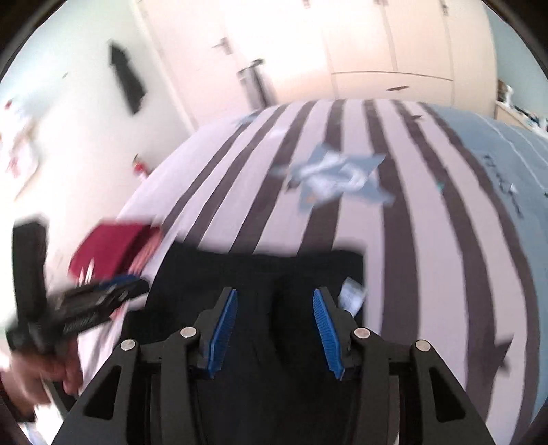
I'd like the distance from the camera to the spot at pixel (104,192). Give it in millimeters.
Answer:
1297 mm
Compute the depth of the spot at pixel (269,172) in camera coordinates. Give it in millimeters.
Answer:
398 mm
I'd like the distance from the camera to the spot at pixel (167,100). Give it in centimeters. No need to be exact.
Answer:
166 cm
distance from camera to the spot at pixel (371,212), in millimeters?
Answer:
265 mm
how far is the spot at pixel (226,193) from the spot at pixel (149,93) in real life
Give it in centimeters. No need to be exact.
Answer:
203 cm
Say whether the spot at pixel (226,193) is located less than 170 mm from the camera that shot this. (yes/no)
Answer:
no
